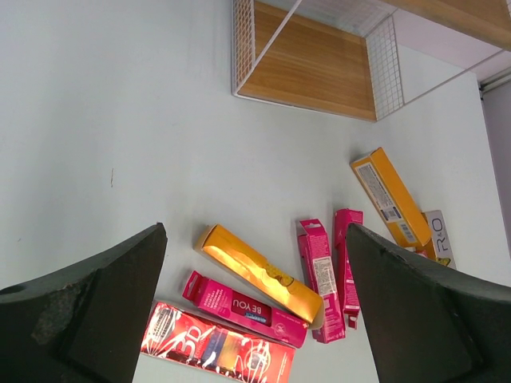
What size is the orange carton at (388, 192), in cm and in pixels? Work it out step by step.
Physical size ≈ 18.6 cm
Edges: (366, 156), (420, 245)
Apparent size = √((420 − 366)² + (245 − 156)²) = 104 px
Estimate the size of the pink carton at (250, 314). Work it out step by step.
Physical size ≈ 17.9 cm
Edges: (186, 285), (304, 338)
Apparent size = √((304 − 186)² + (338 − 285)²) = 129 px
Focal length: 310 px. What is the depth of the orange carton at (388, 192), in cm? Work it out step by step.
Depth = focal length × physical size / apparent size = 310 × 18.6 / 104 = 55.4 cm
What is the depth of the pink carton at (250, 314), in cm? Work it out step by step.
Depth = focal length × physical size / apparent size = 310 × 17.9 / 129 = 43.0 cm
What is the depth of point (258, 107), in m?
0.517
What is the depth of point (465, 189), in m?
0.708
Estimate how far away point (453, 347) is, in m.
0.069
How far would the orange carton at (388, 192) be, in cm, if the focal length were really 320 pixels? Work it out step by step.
Depth = focal length × physical size / apparent size = 320 × 18.6 / 104 = 57.2 cm
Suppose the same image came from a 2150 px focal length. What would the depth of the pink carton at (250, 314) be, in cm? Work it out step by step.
Depth = focal length × physical size / apparent size = 2150 × 17.9 / 129 = 298.3 cm
